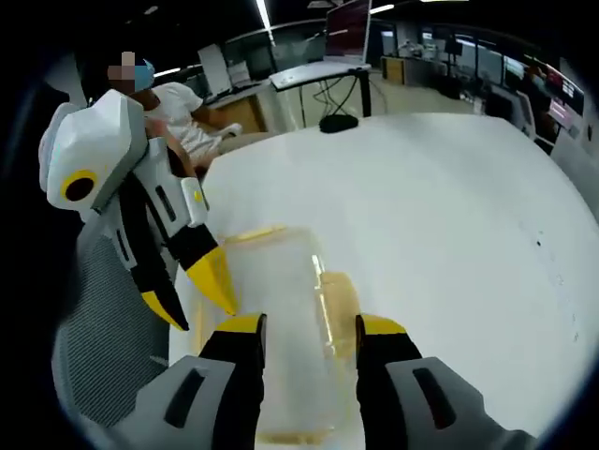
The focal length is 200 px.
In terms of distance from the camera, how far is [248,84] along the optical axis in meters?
1.669

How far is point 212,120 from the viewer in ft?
2.768

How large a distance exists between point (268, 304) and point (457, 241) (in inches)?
9.67

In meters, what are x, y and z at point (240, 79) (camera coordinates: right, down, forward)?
(-1.688, -3.712, 3.708)

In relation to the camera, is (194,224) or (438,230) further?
(438,230)

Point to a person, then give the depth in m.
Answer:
[178,112], 0.587 m

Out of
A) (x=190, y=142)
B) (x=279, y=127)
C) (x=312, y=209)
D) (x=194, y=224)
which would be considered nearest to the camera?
(x=194, y=224)

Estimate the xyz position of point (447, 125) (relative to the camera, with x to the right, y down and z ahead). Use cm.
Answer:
(39.9, -29.3, 40.3)

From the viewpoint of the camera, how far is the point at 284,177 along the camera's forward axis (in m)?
0.351

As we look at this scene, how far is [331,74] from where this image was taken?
1.297 ft

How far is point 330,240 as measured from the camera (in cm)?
24.5

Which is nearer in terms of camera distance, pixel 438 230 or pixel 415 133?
pixel 438 230

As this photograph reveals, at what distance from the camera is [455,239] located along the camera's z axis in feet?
0.670

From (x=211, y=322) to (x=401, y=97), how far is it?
3.863m

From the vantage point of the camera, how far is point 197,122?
751mm

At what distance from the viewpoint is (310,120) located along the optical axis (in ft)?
6.635

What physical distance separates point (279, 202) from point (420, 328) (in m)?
0.261

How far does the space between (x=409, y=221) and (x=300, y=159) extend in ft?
0.795

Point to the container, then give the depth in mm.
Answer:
(281, 281), 222 mm
